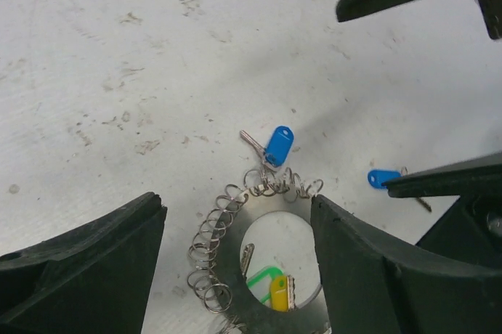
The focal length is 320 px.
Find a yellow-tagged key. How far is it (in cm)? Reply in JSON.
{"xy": [278, 288], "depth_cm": 26.8}
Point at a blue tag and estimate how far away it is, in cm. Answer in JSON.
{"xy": [280, 141], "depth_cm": 31.4}
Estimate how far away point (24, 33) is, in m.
0.266
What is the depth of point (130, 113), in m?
0.277
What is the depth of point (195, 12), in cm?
33.5
